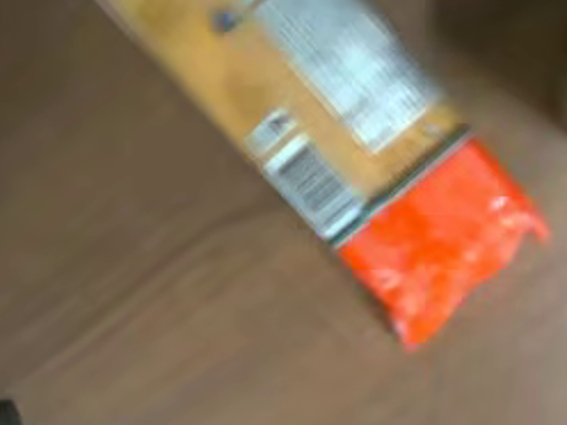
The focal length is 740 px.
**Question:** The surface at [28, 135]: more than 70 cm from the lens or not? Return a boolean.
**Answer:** False

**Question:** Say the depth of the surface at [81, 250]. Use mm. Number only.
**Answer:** 393

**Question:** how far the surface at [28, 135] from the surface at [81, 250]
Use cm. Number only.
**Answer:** 6.1

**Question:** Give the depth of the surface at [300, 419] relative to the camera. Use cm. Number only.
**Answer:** 38.7

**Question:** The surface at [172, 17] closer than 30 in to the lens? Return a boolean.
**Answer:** True

